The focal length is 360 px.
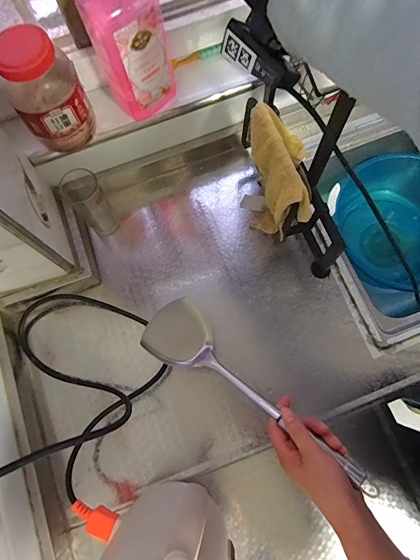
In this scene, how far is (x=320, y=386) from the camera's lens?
856mm

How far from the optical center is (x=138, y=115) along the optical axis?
23.56 inches

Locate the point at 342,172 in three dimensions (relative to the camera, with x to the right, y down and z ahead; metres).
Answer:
(0.296, -0.239, 0.813)

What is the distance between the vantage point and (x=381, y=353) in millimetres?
612

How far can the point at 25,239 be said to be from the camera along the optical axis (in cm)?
48.4

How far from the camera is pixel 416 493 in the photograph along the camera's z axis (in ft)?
1.831

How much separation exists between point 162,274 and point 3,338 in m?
0.424

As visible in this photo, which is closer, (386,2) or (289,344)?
(386,2)

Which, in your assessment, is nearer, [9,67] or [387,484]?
[9,67]

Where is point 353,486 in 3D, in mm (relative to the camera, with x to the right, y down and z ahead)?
(160, 230, 405)

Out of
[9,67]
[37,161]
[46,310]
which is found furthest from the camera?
[46,310]

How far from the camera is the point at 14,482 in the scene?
519 mm

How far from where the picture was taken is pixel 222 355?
88.0 centimetres

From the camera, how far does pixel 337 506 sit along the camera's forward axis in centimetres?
38.1

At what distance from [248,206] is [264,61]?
40.6 cm

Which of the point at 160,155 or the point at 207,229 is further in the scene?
the point at 207,229

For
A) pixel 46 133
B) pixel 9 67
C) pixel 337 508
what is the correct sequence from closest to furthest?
1. pixel 337 508
2. pixel 9 67
3. pixel 46 133

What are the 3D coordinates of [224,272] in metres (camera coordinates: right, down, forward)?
(0.036, -0.018, 0.922)

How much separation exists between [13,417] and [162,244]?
1.770 ft

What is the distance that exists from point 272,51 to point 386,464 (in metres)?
0.588

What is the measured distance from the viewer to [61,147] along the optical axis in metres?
0.586

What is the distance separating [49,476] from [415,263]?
34.31 inches

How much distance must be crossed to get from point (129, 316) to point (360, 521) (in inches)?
17.44
